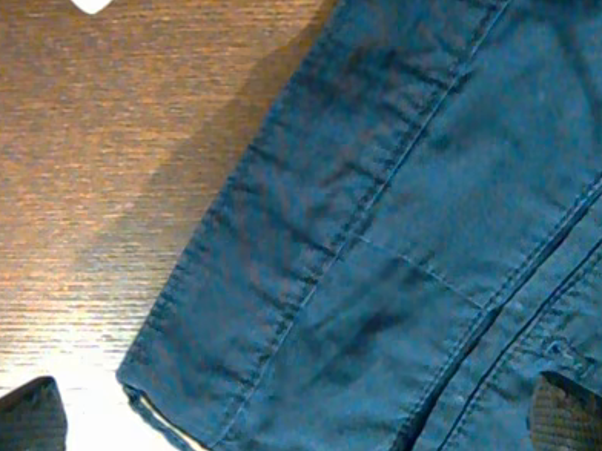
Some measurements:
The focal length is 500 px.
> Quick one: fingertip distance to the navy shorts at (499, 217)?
Roughly 3.8 in.
